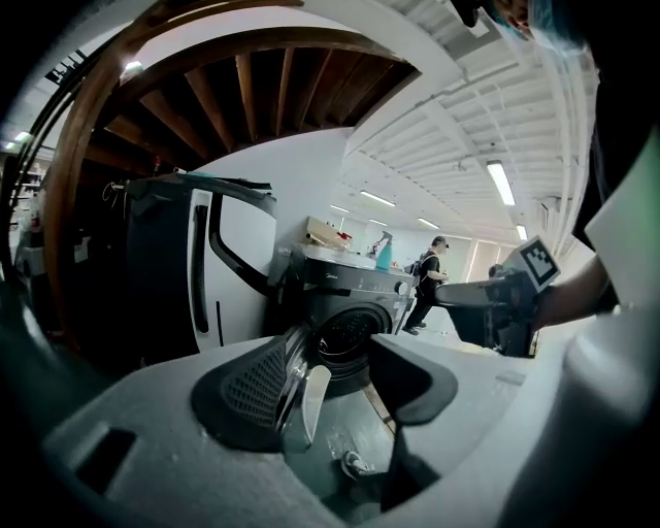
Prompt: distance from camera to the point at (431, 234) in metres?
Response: 5.83

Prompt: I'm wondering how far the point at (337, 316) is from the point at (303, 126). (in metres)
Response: 2.08

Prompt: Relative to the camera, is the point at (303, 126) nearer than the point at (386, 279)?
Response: No

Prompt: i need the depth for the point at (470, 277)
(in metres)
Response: 4.53

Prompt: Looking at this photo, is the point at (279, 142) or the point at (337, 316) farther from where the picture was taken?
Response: point at (279, 142)

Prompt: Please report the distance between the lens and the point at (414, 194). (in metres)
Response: 3.60

